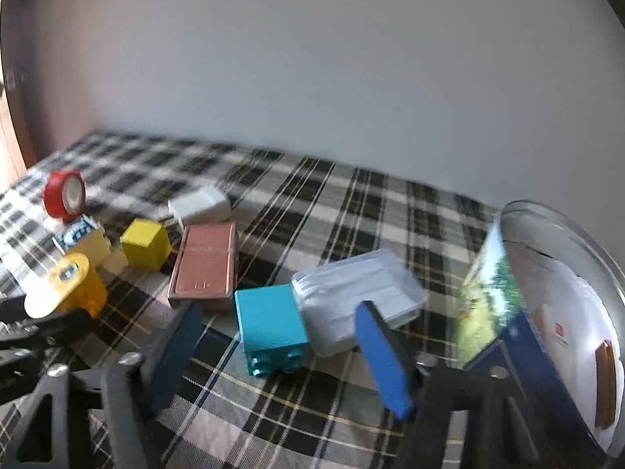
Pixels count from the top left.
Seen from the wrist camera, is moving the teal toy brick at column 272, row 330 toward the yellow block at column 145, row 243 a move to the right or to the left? left
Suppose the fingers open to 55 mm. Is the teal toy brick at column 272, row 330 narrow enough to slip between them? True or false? true
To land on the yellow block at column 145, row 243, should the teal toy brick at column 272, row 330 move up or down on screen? up
